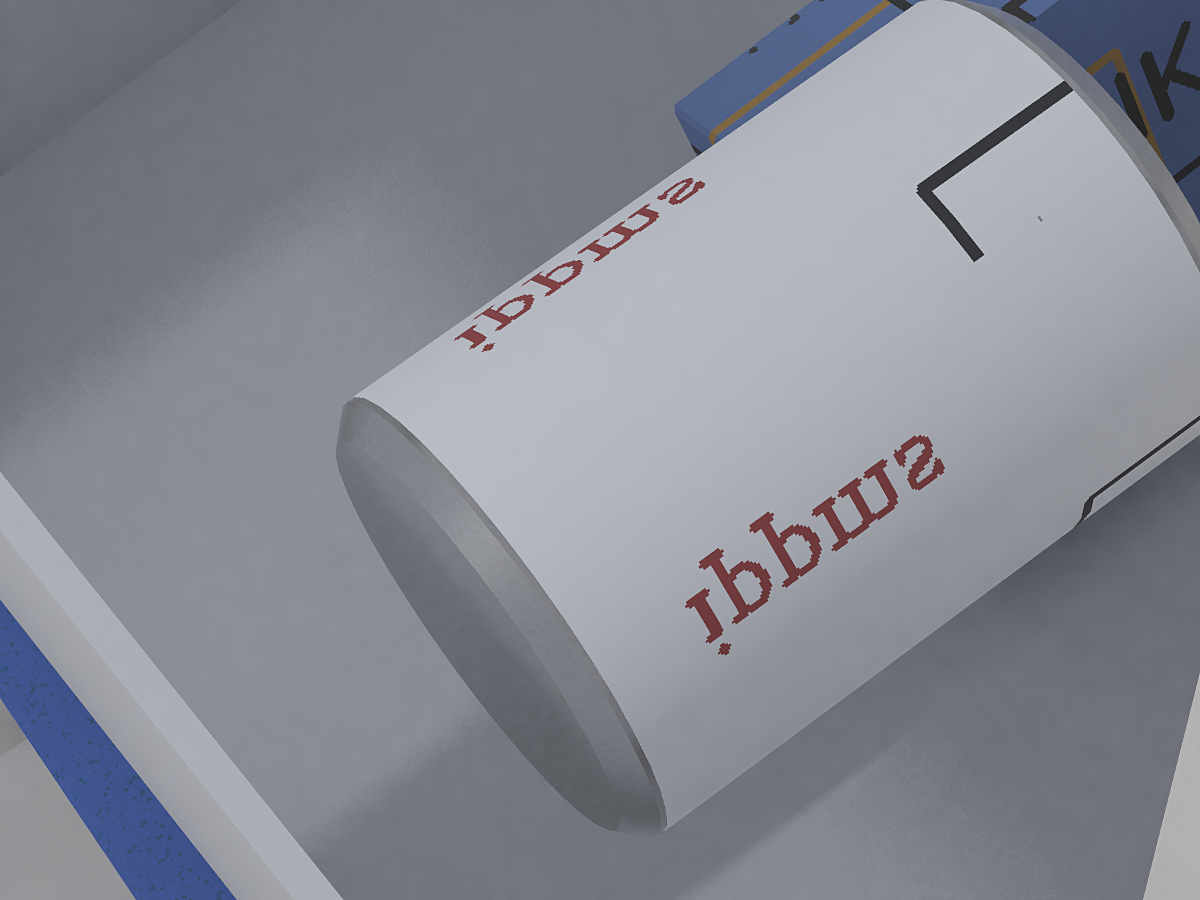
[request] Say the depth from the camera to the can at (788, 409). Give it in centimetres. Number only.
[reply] 53.5
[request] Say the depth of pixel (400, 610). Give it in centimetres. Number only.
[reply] 69.2
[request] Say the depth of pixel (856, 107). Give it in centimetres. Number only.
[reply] 55.6
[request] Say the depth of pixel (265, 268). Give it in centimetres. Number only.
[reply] 72.2
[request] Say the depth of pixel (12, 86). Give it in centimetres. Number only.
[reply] 71.6
